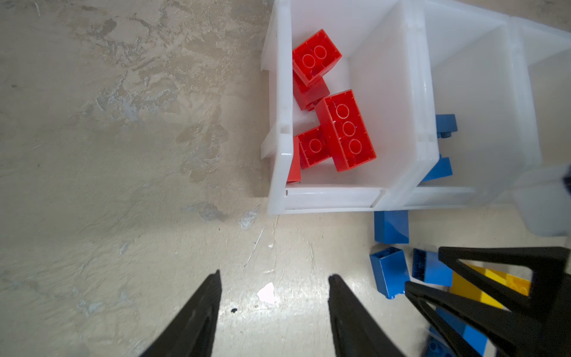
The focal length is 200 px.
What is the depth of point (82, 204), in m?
0.168
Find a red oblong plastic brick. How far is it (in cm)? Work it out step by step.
Pixel: (348, 140)
Endpoints: (331, 96), (357, 165)
Apparent size = sqrt((357 - 331)**2 + (165 - 96)**2) = 74 px
True size ~ 6.4 cm
Distance = focal length * true size / apparent size = 200 * 6.4 / 74 = 17.3 cm
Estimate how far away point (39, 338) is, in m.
0.152
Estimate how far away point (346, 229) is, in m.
0.221
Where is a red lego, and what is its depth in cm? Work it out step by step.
Pixel: (314, 151)
Endpoints: (305, 131), (316, 163)
Apparent size = sqrt((316 - 305)**2 + (163 - 131)**2) = 34 px
True size ~ 3.2 cm
Distance = focal length * true size / apparent size = 200 * 3.2 / 34 = 18.8 cm
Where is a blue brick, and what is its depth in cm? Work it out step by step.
Pixel: (391, 221)
Endpoints: (374, 227), (408, 227)
Apparent size = 408 - 374 = 34 px
True size ~ 3.6 cm
Distance = focal length * true size / apparent size = 200 * 3.6 / 34 = 21.2 cm
